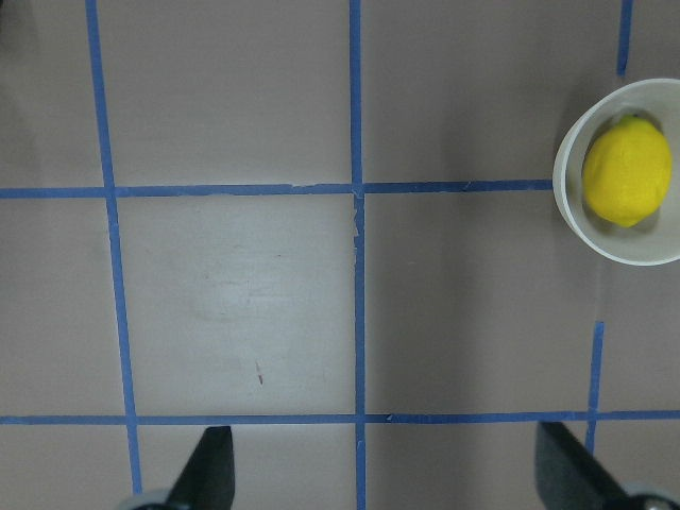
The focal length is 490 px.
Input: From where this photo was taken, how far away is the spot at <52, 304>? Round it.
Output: 50 cm.
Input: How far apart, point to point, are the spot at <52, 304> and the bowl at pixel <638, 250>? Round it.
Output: 56 cm.
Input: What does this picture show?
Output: A view down between two dark gripper fingers shows a pale surface marked with a tape grid, with a white bowl holding a yellow lemon-like object at the right.
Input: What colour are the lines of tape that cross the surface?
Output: The lines of tape are blue.
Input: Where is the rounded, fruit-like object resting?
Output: It is resting inside the bowl.
